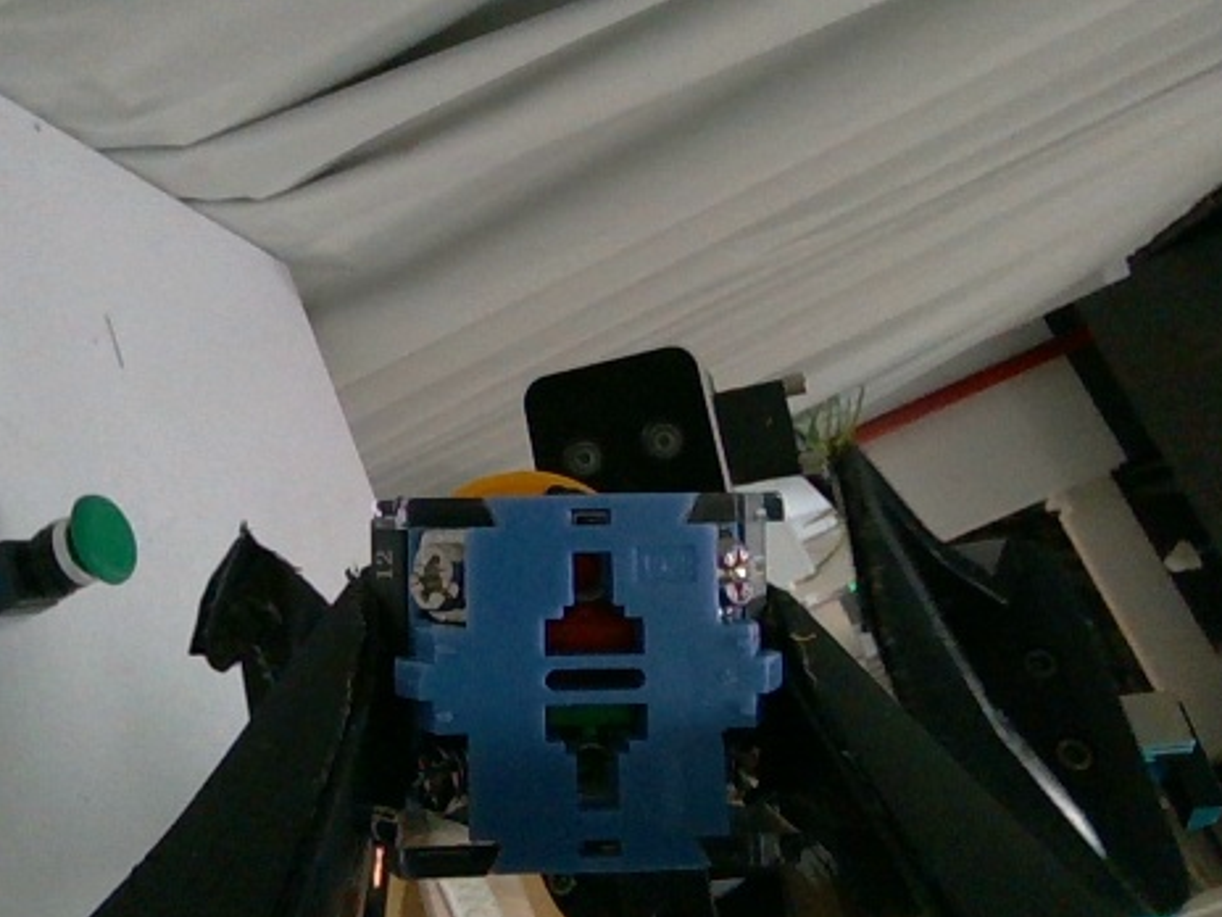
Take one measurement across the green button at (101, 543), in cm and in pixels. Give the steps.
Actual size ≈ 3.4 cm
Edge pixels: (101, 496), (101, 581)
Size in the image = 581 − 496 = 85 px
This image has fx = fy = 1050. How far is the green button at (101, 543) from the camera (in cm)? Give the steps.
Distance from the camera = focal length × actual size / size in the image = 1050 × 3.4 / 85 = 42.0 cm
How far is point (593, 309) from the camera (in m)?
1.175
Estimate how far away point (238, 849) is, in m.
0.066
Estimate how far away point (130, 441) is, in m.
0.603
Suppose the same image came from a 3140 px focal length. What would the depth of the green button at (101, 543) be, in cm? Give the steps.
Distance from the camera = focal length × actual size / size in the image = 3140 × 3.4 / 85 = 125.6 cm
